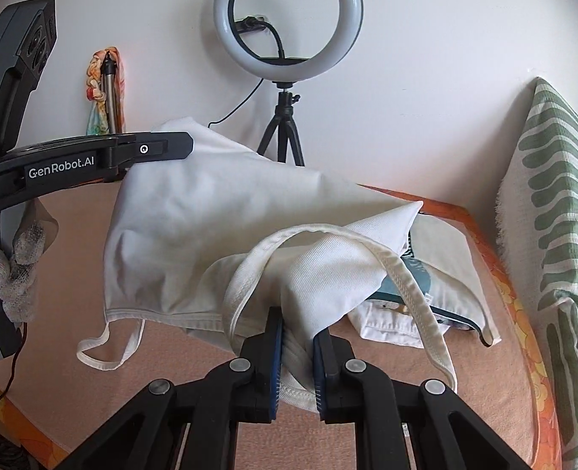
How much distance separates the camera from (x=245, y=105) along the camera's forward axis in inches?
19.66

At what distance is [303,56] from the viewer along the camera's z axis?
1.371 ft

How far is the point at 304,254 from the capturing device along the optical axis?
11.2 centimetres

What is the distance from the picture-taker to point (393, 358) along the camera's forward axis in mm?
255

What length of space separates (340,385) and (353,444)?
0.627ft

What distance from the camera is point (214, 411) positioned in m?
0.05

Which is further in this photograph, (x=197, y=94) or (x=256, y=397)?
(x=197, y=94)

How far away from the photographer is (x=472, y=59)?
349mm

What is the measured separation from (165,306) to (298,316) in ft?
0.27

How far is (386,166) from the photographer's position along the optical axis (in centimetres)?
55.0

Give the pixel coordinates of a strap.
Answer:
(417, 291)

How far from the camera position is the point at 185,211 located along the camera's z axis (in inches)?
6.27

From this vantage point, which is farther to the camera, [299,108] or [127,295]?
[299,108]

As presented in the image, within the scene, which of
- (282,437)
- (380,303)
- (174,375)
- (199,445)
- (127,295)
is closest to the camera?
(199,445)

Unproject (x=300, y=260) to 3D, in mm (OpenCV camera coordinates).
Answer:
(5, 11, 109)

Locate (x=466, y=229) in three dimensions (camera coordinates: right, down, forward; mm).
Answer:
(391, -15, 481)

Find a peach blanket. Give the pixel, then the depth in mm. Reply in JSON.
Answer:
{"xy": [332, 440], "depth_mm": 185}

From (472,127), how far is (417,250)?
383 mm

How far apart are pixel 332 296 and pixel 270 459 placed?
0.19 metres
